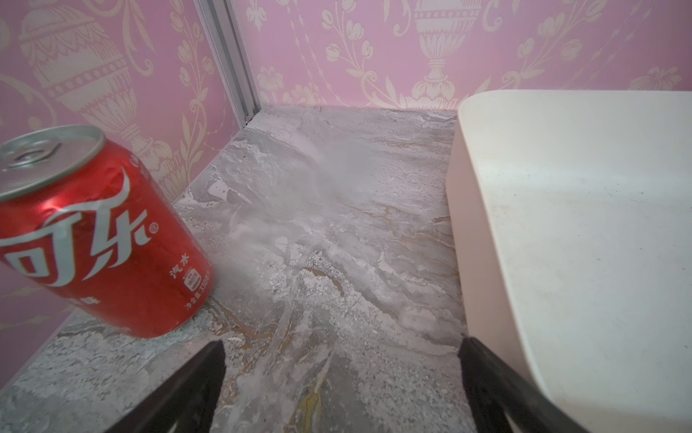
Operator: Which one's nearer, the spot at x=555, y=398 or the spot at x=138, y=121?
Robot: the spot at x=555, y=398
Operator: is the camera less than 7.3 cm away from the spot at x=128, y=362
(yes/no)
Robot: no
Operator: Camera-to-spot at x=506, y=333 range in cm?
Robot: 9.1 cm
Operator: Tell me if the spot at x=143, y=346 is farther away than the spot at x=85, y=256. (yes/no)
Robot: yes
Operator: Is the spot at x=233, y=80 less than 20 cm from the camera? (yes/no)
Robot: no
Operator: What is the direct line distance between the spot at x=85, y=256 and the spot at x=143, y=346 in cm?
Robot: 8.9 cm
